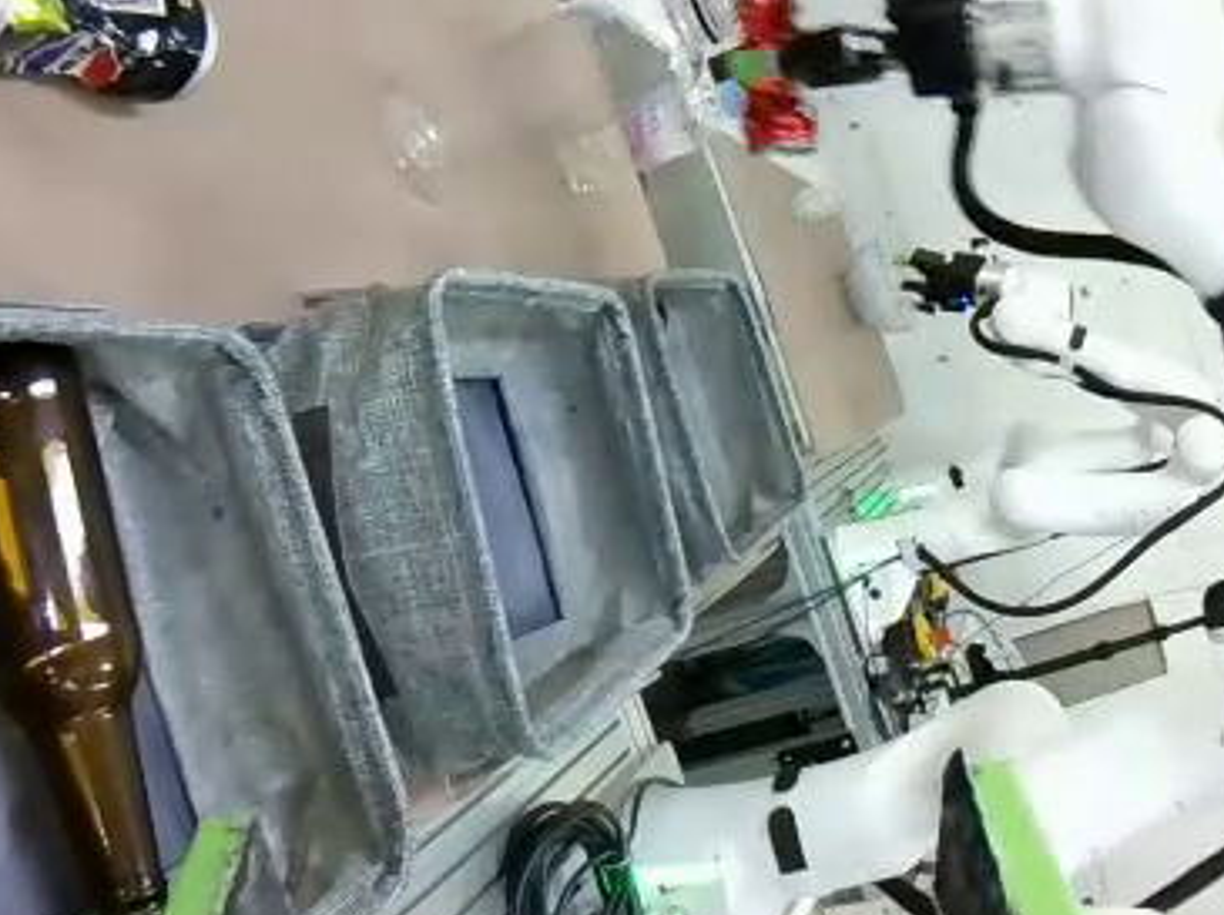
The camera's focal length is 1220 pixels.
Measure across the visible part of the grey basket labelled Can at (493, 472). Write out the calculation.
Real size ≈ 22.4 cm
Edge pixels: (432, 283), (580, 742)
Size in the image = √((580 - 432)² + (742 - 283)²) = 482 px
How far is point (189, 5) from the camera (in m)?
0.50
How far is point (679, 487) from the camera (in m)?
0.84
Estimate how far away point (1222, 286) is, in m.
0.69
